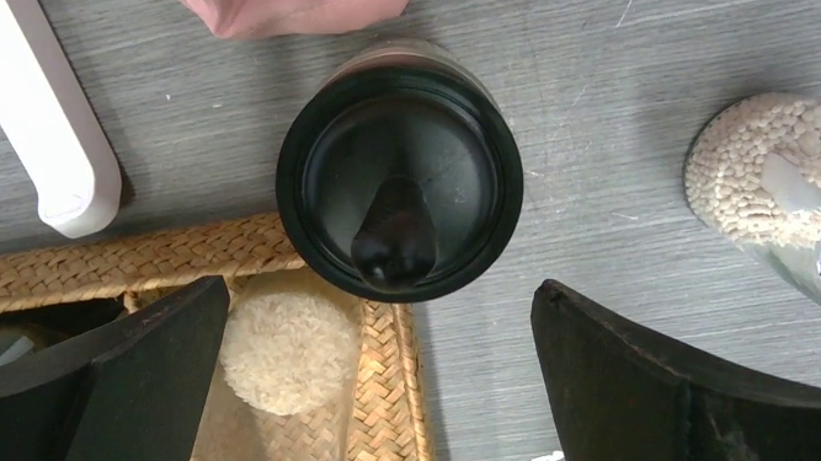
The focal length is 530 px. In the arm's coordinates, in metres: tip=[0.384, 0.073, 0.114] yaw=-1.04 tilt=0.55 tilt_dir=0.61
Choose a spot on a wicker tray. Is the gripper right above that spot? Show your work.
Wicker tray: at (124, 267)
Where the gripper would land: (374, 288)
Error right in the picture ≈ -0.104 m
Error up in the picture ≈ -0.019 m (as if seen from straight overhead; perspective puts the point's pixel above the landing spot)
Picture right, in the arm's axes = (cos(yaw), sin(yaw)) = (cos(-1.04), sin(-1.04)) = (0.506, -0.862)
Picture up, in the arm's axes = (-sin(yaw), cos(yaw)) = (0.862, 0.506)
Move = error right · picture right + error up · picture up = -0.104 · (0.506, -0.862) + (-0.019) · (0.862, 0.506) = (-0.069, 0.080) m
New position = tip + move = (0.384, 0.073) + (-0.069, 0.080) = (0.315, 0.153) m
Length of the move = √((-0.069)² + 0.080²) = 0.106 m
Lined up (within 0.02 m)? 0.106 ≥ 0.02, so no
